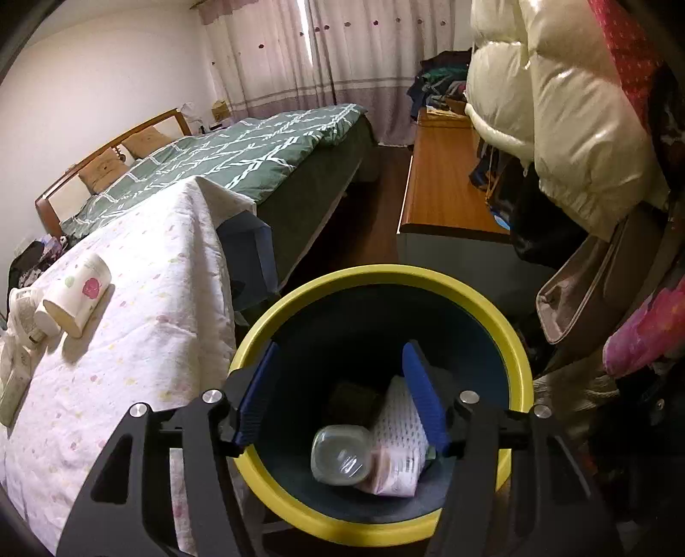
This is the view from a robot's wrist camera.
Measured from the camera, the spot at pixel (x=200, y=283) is 26.1 cm away.
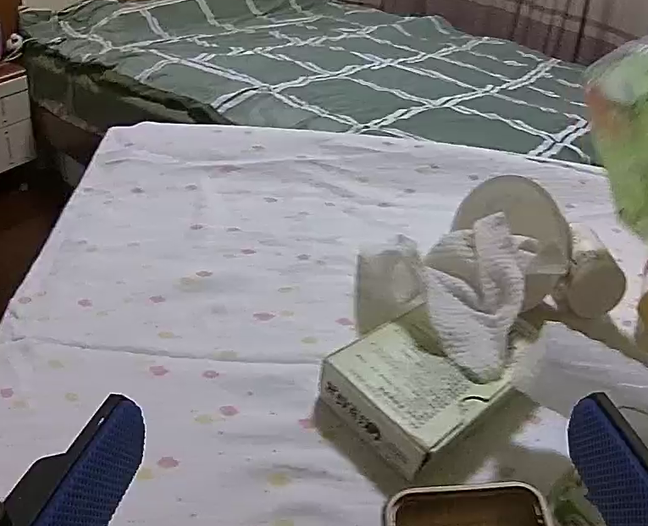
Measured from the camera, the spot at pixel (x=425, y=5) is 312.3 cm away.
